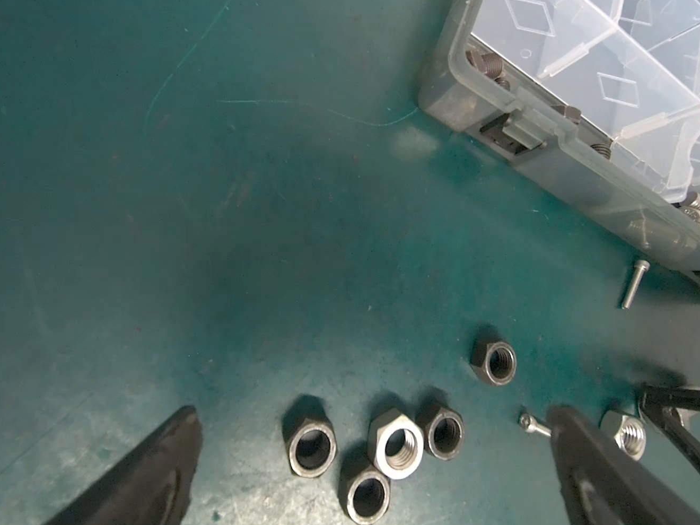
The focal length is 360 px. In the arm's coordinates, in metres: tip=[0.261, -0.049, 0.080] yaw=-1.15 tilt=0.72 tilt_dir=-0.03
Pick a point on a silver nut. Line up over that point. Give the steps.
Silver nut: at (395, 434)
Going straight down, the gripper lands at: (310, 377)
Gap right in the image ~ 0.041 m
Gap up in the image ~ -0.027 m
Image right, in the arm's axes = (cos(yaw), sin(yaw)) = (cos(-1.15), sin(-1.15)) = (0.408, -0.913)
Image up, in the arm's axes = (-sin(yaw), cos(yaw)) = (0.913, 0.408)
Move = gap right * image right + gap up * image up = 0.041 * (0.408, -0.913) + (-0.027) * (0.913, 0.408) = (-0.008, -0.048) m
Target = tip + move = (0.261, -0.049) + (-0.008, -0.048) = (0.253, -0.097) m
Distance to move = sqrt((-0.008)**2 + (-0.048)**2) = 0.049 m
Lined up before moving (within 0.02 m)? 0.049 >= 0.02, so no
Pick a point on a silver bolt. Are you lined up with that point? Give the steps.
Silver bolt: at (639, 264)
Going straight down, the gripper lands at: (310, 377)
Gap right in the image ~ 0.228 m
Gap up in the image ~ 0.054 m
Image right, in the arm's axes = (cos(yaw), sin(yaw)) = (cos(-1.15), sin(-1.15)) = (0.408, -0.913)
Image up, in the arm's axes = (-sin(yaw), cos(yaw)) = (0.913, 0.408)
Move = gap right * image right + gap up * image up = 0.228 * (0.408, -0.913) + 0.054 * (0.913, 0.408) = (0.142, -0.186) m
Target = tip + move = (0.261, -0.049) + (0.142, -0.186) = (0.403, -0.235) m
Distance to move = sqrt(0.142**2 + (-0.186)**2) = 0.234 m
Lined up (within 0.02 m)? 0.234 >= 0.02, so no
